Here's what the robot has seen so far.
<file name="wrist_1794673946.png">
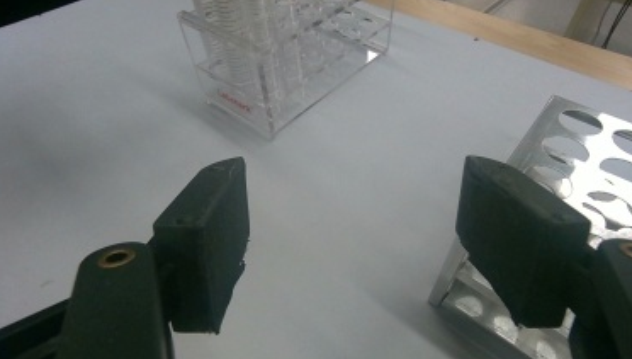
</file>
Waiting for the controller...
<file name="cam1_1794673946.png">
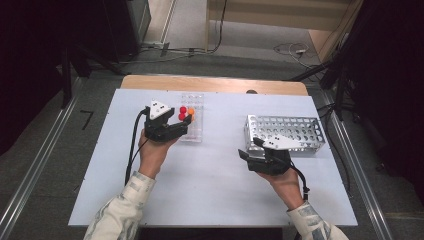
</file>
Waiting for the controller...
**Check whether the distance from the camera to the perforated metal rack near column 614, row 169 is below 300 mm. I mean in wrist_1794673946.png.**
yes

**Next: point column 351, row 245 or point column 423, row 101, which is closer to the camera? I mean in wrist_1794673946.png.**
point column 351, row 245

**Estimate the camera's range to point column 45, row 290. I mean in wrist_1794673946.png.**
205 mm

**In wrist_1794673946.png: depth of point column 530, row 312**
75 mm

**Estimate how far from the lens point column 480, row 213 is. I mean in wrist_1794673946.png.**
91 mm

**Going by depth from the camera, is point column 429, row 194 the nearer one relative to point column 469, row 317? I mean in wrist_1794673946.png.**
no

